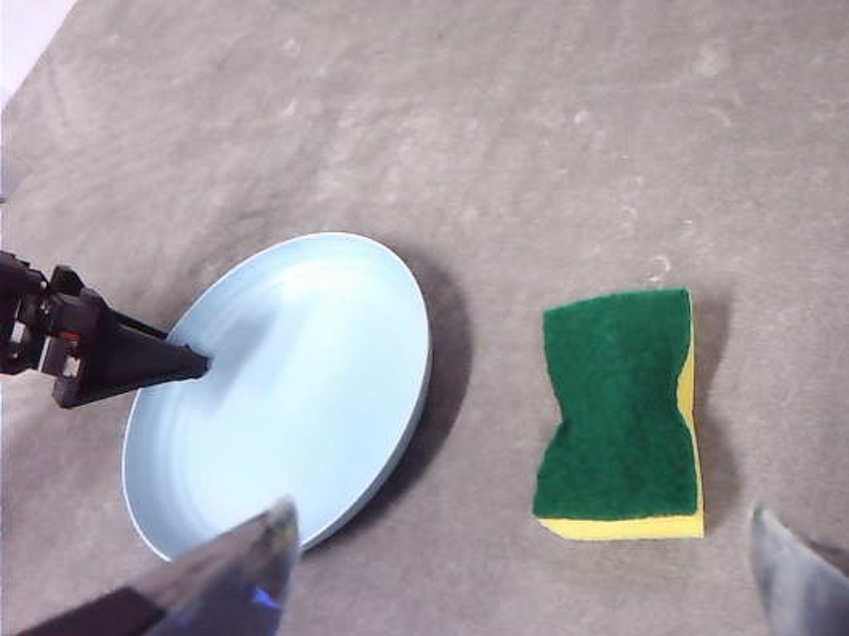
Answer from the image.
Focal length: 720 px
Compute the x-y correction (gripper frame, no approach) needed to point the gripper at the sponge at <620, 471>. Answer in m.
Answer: It's 0.038 m to the right and 0.063 m down in the gripper's frame.
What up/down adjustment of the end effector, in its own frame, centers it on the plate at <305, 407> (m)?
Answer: The up/down offset of the plate at <305, 407> from the tool axis, in gripper coordinates, is 0.087 m down.
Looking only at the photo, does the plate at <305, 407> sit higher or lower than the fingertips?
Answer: In the photo, the plate at <305, 407> appears higher than the fingertips.
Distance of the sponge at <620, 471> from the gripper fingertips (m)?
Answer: roughly 0.155 m
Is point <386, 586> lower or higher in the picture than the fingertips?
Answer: In the picture, point <386, 586> appears lower than the fingertips.
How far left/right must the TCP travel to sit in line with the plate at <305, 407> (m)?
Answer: Estimate: 0.122 m to the left.
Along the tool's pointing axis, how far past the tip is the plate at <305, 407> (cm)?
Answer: 25.6 cm.
